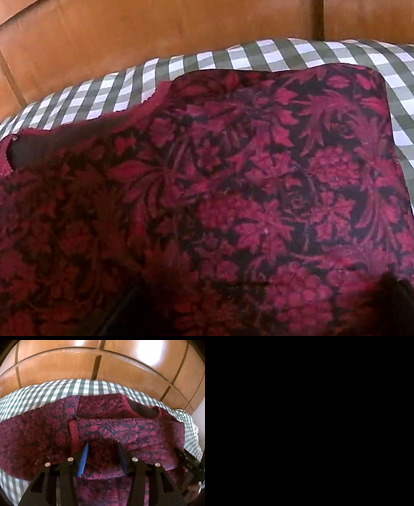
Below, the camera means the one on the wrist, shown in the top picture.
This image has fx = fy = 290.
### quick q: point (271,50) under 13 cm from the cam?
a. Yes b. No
b

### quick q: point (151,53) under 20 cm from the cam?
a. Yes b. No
b

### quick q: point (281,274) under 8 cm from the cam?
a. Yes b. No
b

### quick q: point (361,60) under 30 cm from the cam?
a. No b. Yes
b

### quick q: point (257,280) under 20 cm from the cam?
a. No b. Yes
b

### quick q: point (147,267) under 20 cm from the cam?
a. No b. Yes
b

